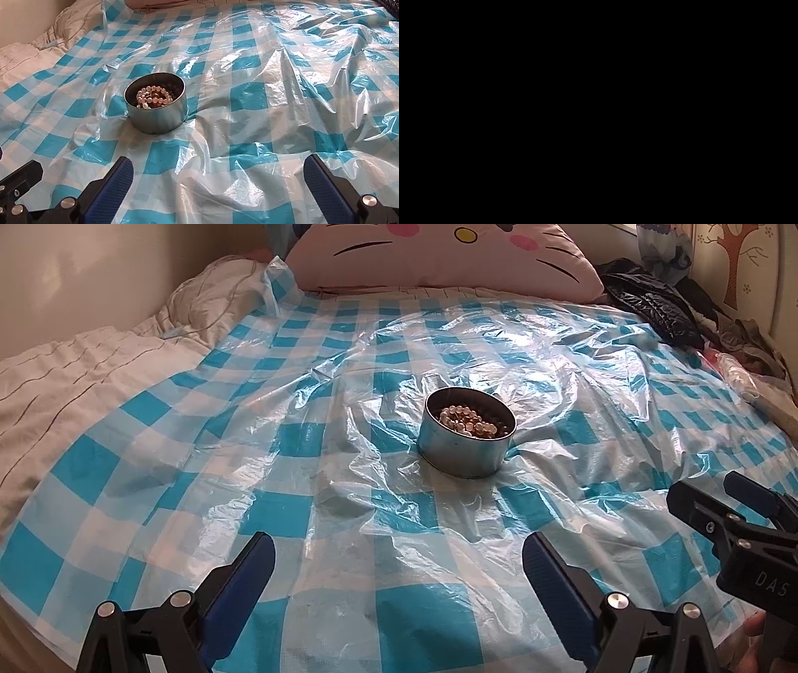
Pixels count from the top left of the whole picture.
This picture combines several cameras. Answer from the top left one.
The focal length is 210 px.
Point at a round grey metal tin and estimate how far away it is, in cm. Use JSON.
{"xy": [155, 106], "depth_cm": 30.0}
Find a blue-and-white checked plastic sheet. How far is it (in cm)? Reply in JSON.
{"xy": [285, 92], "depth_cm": 30.9}
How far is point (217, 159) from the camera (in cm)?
24.5
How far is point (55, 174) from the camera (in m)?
0.202
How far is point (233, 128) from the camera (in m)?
0.285
